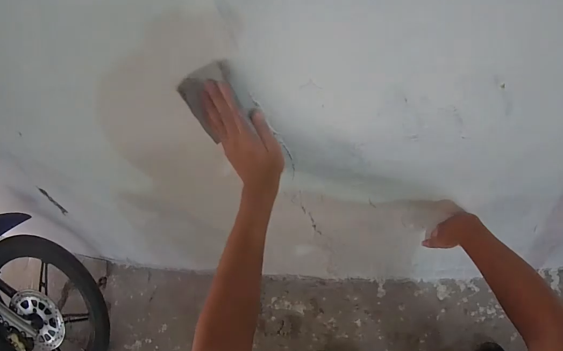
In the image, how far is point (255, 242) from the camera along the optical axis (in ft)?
1.337

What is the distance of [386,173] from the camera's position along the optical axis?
49.4 cm

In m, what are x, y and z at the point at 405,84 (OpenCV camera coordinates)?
(0.144, -0.109, 0.362)

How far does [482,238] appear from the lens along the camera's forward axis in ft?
1.382

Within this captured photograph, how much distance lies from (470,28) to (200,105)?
0.349 meters

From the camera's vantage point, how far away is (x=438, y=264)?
773mm

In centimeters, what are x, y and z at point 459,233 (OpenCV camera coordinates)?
(28.3, 9.5, 47.0)

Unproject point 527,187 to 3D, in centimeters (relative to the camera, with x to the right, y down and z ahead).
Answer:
(41.4, 2.1, 44.9)

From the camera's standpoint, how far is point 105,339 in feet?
3.061

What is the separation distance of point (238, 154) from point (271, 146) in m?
0.048

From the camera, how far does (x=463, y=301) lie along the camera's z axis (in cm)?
71.3

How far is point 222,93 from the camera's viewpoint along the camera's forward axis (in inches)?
16.53

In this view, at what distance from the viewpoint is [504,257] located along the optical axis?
1.187ft

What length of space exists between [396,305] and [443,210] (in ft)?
1.181

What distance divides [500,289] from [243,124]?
0.404 metres

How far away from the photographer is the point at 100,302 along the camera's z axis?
931mm
